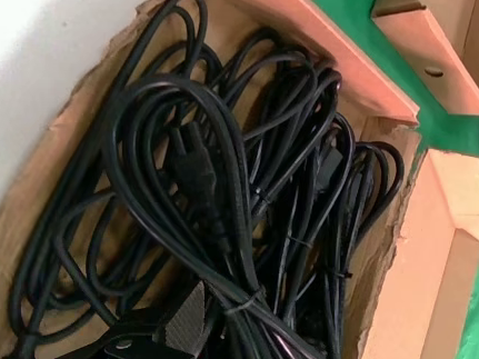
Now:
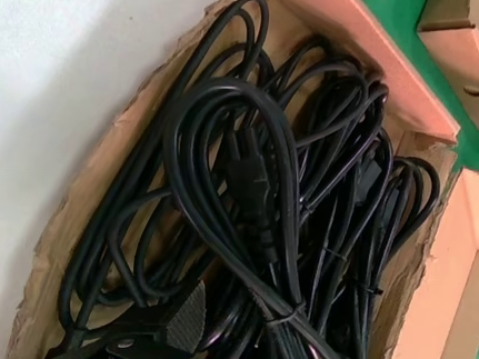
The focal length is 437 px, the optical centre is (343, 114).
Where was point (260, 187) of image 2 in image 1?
[207, 179]
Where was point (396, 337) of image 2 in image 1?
[370, 318]
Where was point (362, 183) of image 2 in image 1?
[323, 171]
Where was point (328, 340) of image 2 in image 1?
[299, 326]
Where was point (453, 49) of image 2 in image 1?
[409, 32]
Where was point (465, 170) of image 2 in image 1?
[430, 150]
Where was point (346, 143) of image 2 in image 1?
[300, 132]
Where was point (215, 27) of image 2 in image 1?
[150, 26]
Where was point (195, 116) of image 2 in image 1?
[134, 114]
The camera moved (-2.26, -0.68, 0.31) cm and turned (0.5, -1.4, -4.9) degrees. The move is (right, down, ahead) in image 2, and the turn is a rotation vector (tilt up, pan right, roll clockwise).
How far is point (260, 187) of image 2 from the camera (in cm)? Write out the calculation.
In image 1: (207, 179)
Lens distortion: small
With the camera's turn undone = (207, 179) rotated by (-0.5, 1.4, 4.9) degrees = (213, 171)
Parallax in x = 213 - 260 = -47 px
Pixels from centre = 213 - 343 = -130 px
Depth = (focal length * move right - pixels from centre * move ahead) / parallax = (437 * (-2.26) - (-130) * 0.31) / (-47) = (-987.62 - (-40.3)) / (-47) = -947.32 / (-47) = 20.2 cm
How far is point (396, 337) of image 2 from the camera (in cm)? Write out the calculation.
In image 1: (370, 318)
Lens distortion: small
With the camera's turn undone = (370, 318) rotated by (-0.5, 1.4, 4.9) degrees = (363, 325)
Parallax in x = 363 - 396 = -33 px
Pixels from centre = 363 - 343 = 20 px
Depth = (focal length * move right - pixels from centre * move ahead) / parallax = (437 * (-2.26) - 20 * 0.31) / (-33) = (-987.62 - 6.2) / (-33) = -993.82 / (-33) = 30.1 cm
